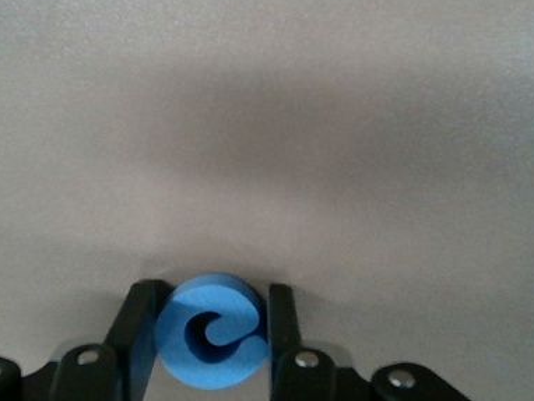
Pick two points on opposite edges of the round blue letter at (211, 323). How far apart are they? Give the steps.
True size ≈ 3.2 cm
Edge pixels: (211, 274), (211, 389)
Size in the image = 389 - 274 = 115 px
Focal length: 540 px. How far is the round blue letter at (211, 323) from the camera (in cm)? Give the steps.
Distance = focal length · true size / size in the image = 540 · 3.2 / 115 = 15.0 cm
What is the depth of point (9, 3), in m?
0.147
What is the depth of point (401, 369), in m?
0.110
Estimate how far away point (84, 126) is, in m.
0.151
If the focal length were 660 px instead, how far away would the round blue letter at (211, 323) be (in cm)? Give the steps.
Distance = focal length · true size / size in the image = 660 · 3.2 / 115 = 18.4 cm
